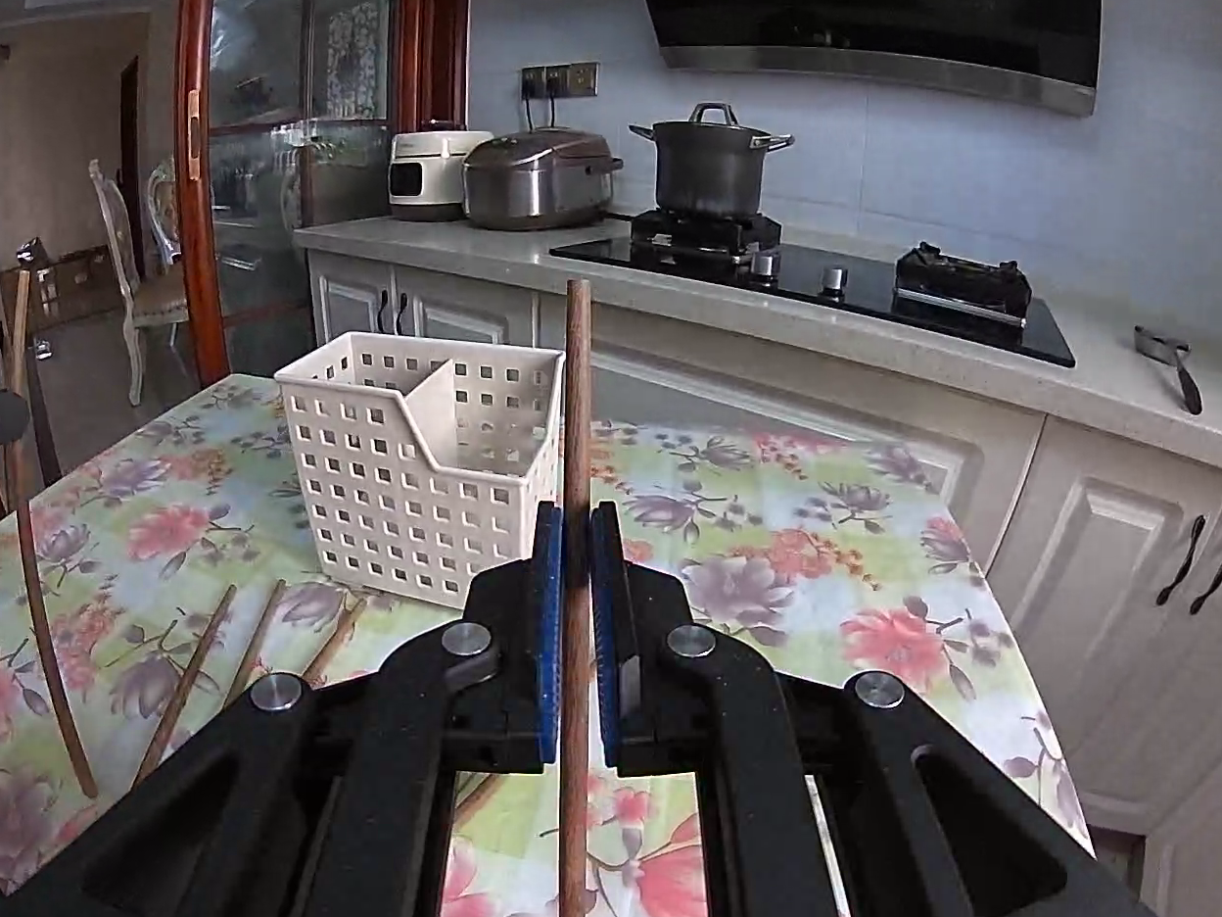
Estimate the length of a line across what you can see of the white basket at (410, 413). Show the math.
Real size ≈ 16.1 cm
Edges: (403, 593), (423, 338)
Apparent size = sqrt((423 - 403)^2 + (593 - 338)^2) = 256 px
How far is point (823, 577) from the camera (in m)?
0.38
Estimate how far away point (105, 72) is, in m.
3.88
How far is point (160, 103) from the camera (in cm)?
366.7
